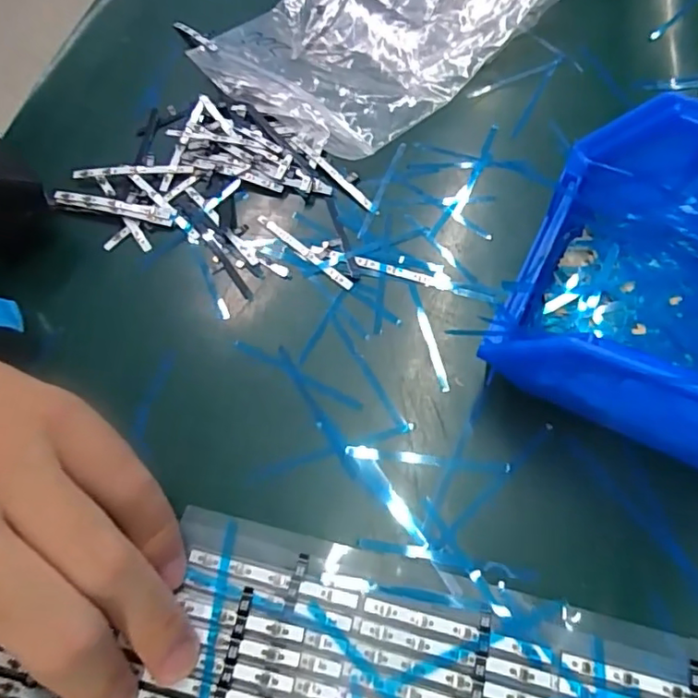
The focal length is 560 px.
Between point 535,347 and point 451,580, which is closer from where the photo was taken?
point 535,347

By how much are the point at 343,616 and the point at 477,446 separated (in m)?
0.073

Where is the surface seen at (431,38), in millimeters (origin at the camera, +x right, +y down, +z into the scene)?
(46, -174, 294)

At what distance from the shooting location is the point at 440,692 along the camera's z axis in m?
0.188

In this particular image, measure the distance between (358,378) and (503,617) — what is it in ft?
0.315

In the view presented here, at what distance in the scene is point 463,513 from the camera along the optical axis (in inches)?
8.21

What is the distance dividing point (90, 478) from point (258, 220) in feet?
0.447

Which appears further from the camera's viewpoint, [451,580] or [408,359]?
[408,359]

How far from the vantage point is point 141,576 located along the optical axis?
17.4 cm

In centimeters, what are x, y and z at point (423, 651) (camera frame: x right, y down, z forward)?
(2.4, 9.4, 19.2)

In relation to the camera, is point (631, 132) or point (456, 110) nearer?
point (631, 132)

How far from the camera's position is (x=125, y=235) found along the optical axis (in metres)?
0.271

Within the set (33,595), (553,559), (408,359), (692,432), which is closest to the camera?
(33,595)

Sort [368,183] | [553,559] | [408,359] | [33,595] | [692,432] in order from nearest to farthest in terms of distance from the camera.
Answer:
[33,595]
[692,432]
[553,559]
[408,359]
[368,183]

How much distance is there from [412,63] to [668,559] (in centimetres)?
25.9

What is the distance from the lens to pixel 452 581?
200mm

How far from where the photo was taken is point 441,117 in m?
0.278

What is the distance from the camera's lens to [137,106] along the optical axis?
303mm

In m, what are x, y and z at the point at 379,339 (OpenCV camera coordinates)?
(0.013, -0.005, 0.238)

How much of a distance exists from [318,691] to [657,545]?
0.397ft

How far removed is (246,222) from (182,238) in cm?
3.1

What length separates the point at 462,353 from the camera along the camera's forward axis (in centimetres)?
23.1

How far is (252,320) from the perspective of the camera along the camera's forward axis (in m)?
0.248
